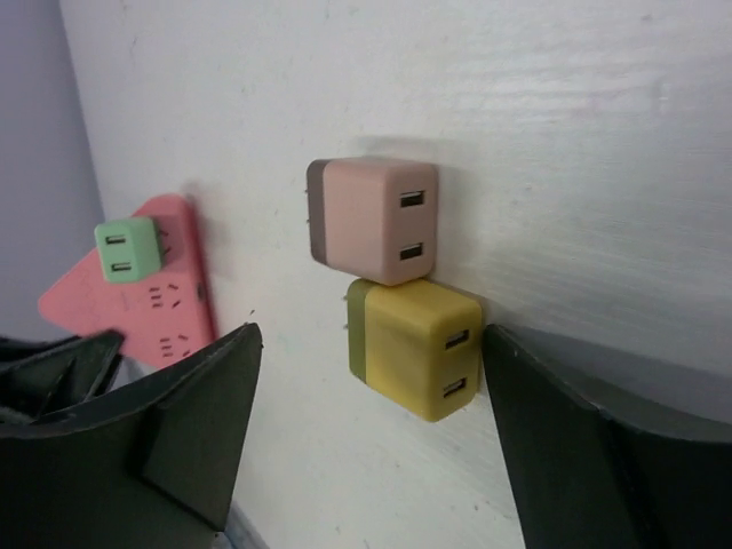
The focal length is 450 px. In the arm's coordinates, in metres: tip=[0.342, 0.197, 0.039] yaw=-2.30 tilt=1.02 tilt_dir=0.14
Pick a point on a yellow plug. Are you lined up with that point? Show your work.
Yellow plug: at (415, 331)
Spot straight below the gripper: (386, 330)
Gap right in the picture: about 0.013 m
Gap up in the picture: about 0.004 m
Picture right, in the arm's axes = (cos(yaw), sin(yaw)) = (cos(-2.30), sin(-2.30)) = (-0.666, -0.746)
Picture up, in the arm's axes = (-sin(yaw), cos(yaw)) = (0.746, -0.666)
Move = gap right * picture right + gap up * picture up = 0.013 * (-0.666, -0.746) + 0.004 * (0.746, -0.666) = (-0.006, -0.012) m
Goal = tip + move = (0.342, 0.197) + (-0.006, -0.012) = (0.336, 0.185) m
Length of the move = sqrt((-0.006)^2 + (-0.012)^2) = 0.013 m
Lined up (within 0.02 m)? 0.013 < 0.02, so yes
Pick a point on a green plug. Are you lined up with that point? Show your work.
Green plug: at (128, 246)
Spot straight below the gripper: (386, 330)
Gap right in the picture: about -0.218 m
Gap up in the picture: about -0.004 m
Picture right, in the arm's axes = (cos(yaw), sin(yaw)) = (cos(-2.30), sin(-2.30)) = (-0.666, -0.746)
Picture up, in the arm's axes = (-sin(yaw), cos(yaw)) = (0.746, -0.666)
Move = gap right * picture right + gap up * picture up = -0.218 * (-0.666, -0.746) + (-0.004) * (0.746, -0.666) = (0.142, 0.165) m
Goal = tip + move = (0.342, 0.197) + (0.142, 0.165) = (0.484, 0.362) m
Length of the move = sqrt(0.142^2 + 0.165^2) = 0.218 m
Lined up (within 0.02 m)? 0.218 >= 0.02, so no
